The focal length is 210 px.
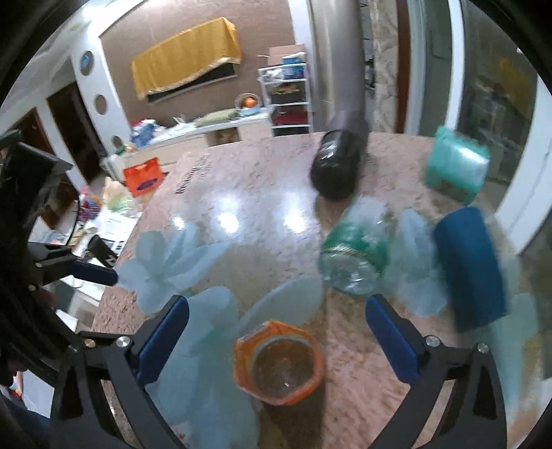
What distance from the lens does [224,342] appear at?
0.182 m

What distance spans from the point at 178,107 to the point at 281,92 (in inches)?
45.57

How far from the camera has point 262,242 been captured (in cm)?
25.5

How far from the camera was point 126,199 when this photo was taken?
2.779 feet

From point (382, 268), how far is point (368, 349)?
0.074 meters

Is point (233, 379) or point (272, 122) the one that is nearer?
point (233, 379)

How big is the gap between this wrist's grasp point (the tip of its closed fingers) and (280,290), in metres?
0.085

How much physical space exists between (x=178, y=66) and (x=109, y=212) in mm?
1510

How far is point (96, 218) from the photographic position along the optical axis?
3.047 feet

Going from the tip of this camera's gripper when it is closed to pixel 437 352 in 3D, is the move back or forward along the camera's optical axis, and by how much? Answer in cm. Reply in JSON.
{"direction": "back", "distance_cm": 7.4}

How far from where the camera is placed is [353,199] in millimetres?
281

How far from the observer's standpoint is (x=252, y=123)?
149.5cm

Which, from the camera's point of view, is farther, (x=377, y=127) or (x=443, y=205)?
(x=377, y=127)

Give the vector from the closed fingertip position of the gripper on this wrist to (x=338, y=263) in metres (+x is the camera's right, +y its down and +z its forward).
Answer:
(0.048, -0.013, 0.039)

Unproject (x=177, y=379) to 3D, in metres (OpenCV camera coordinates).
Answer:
(-0.101, 0.145, 0.158)

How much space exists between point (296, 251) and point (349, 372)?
141 mm

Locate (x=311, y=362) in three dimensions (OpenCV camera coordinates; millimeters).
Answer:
(29, 111, 160)

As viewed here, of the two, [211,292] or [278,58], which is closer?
[211,292]

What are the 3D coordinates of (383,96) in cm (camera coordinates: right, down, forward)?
(66.8, -88.1, 101.9)

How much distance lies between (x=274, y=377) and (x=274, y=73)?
1554 mm

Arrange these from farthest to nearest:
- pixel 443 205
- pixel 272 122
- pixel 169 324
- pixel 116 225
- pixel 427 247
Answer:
pixel 272 122 > pixel 116 225 > pixel 443 205 > pixel 427 247 > pixel 169 324

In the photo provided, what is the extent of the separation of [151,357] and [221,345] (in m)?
0.129

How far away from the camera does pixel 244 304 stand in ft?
0.680

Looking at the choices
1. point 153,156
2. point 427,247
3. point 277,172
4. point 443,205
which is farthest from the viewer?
point 153,156

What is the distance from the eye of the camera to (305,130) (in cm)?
154.3

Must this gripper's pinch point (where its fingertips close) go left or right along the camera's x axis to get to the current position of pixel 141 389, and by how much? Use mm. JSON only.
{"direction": "left", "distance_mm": 45}

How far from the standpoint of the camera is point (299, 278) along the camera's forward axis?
0.217m
